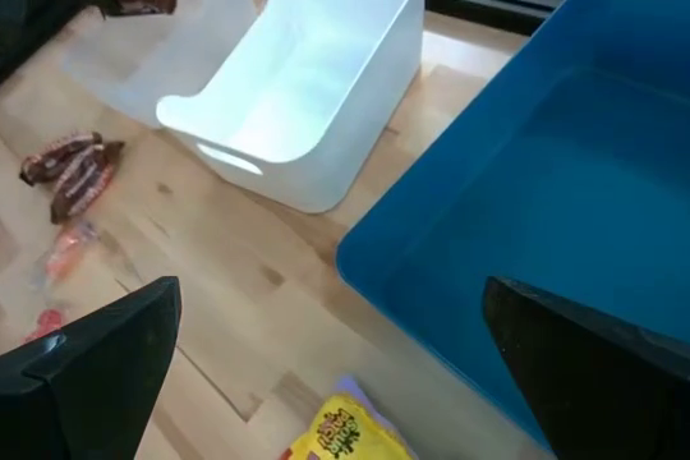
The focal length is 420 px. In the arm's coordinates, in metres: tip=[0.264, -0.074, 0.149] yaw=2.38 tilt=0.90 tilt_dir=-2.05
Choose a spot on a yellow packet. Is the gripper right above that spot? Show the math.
Yellow packet: pixel (337, 433)
Spot straight below the gripper: (412, 382)
Gap right in the image ≈ -0.042 m
Gap up in the image ≈ -0.027 m
Image right, in the arm's axes = (cos(yaw), sin(yaw)) = (cos(2.38), sin(2.38)) = (-0.724, 0.690)
Image up, in the arm's axes = (-sin(yaw), cos(yaw)) = (-0.690, -0.724)
Move = gap right × image right + gap up × image up = -0.042 × (-0.724, 0.690) + (-0.027) × (-0.690, -0.724) = (0.049, -0.009) m
Goal = tip + move = (0.264, -0.074) + (0.049, -0.009) = (0.313, -0.083) m
Length of the move = √(0.049² + (-0.009)²) = 0.050 m
Lined up (within 0.02 m)? 0.050 ≥ 0.02, so no
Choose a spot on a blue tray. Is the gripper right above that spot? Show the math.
Blue tray: pixel (562, 192)
Spot straight below the gripper: (412, 382)
Gap right in the image ≈ 0.107 m
Gap up in the image ≈ 0.110 m
Image right, in the arm's axes = (cos(yaw), sin(yaw)) = (cos(2.38), sin(2.38)) = (-0.724, 0.690)
Image up, in the arm's axes = (-sin(yaw), cos(yaw)) = (-0.690, -0.724)
Move = gap right × image right + gap up × image up = 0.107 × (-0.724, 0.690) + 0.110 × (-0.690, -0.724) = (-0.153, -0.006) m
Goal = tip + move = (0.264, -0.074) + (-0.153, -0.006) = (0.111, -0.080) m
Length of the move = √((-0.153)² + (-0.006)²) = 0.153 m
Lined up (within 0.02 m)? 0.153 ≥ 0.02, so no
